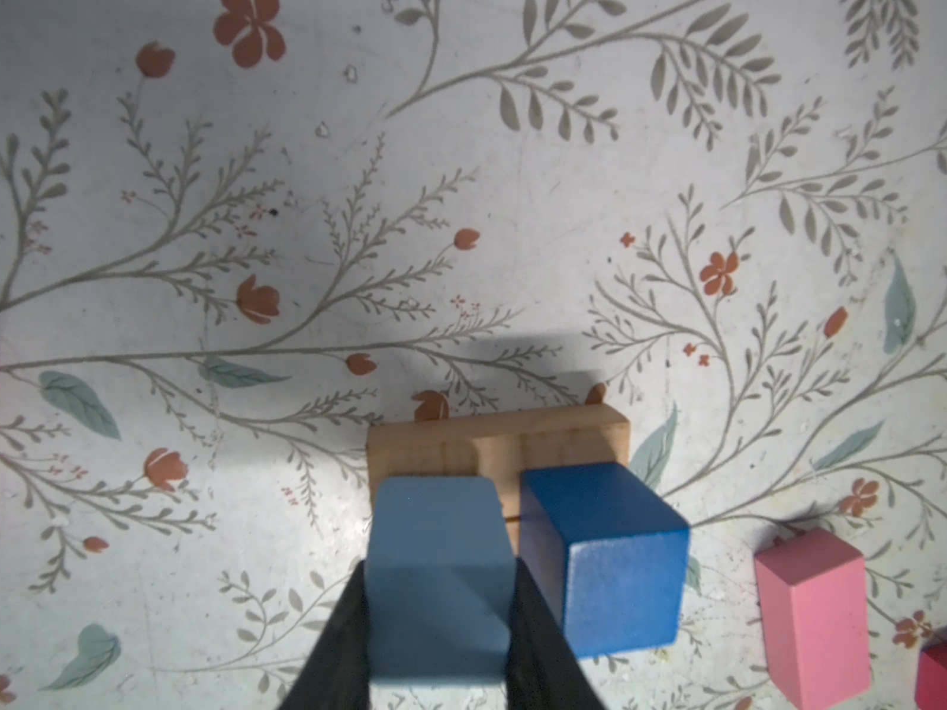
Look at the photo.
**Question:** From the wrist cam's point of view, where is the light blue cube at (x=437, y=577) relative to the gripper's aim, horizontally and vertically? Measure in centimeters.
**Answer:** 0.1 cm to the right, 1.5 cm up

